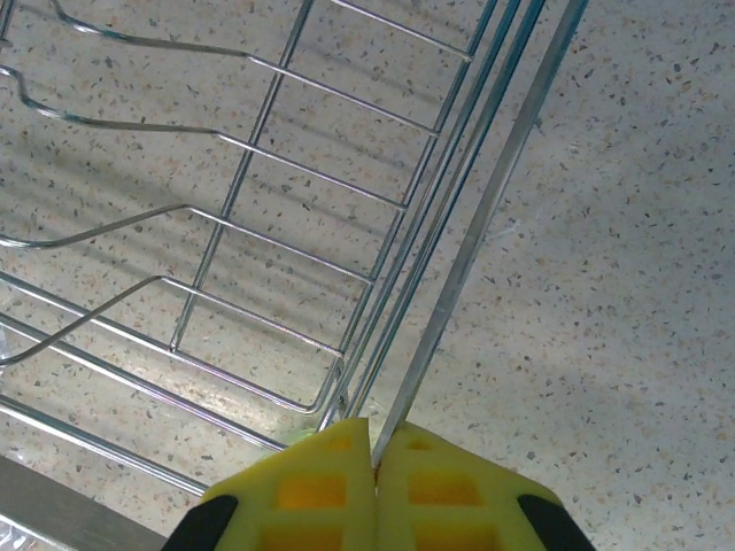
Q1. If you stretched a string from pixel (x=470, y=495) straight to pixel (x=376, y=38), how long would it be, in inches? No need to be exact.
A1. About 7 in, straight-line.

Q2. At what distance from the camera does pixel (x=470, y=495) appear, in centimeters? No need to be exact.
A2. 7 cm, roughly.

